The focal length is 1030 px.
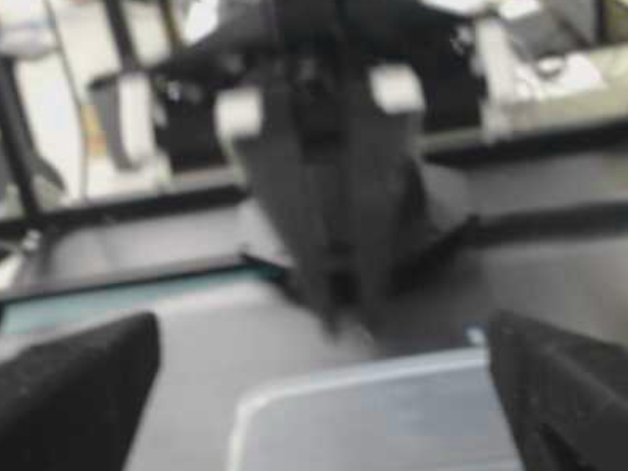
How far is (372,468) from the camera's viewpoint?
1.887 ft

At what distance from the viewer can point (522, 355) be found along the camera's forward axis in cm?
13.9

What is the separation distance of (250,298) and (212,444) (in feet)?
0.521

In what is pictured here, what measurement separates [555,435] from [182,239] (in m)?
0.769

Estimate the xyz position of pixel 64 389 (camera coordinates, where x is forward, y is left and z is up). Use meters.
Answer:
(0.112, 0.027, -0.017)

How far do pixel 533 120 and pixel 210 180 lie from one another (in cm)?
40.5

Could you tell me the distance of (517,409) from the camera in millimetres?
141

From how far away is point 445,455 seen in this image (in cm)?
57.7

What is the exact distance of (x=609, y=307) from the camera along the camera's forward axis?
692 mm

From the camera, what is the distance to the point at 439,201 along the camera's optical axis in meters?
0.821

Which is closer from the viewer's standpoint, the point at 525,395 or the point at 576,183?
the point at 525,395

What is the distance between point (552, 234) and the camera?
2.561ft

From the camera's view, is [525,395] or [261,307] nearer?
[525,395]

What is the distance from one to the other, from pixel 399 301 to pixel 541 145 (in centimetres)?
25.5

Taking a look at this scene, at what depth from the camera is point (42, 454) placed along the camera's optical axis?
10.7 cm

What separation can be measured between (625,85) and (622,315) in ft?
1.740

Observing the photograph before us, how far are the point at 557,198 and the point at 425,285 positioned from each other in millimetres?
160

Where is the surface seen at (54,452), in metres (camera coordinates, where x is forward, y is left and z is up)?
(0.111, 0.028, -0.024)

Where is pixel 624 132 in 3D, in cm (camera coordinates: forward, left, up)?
(91.2, -27.1, 8.9)

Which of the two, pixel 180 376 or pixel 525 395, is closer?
pixel 525 395

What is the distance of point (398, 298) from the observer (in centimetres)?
74.2
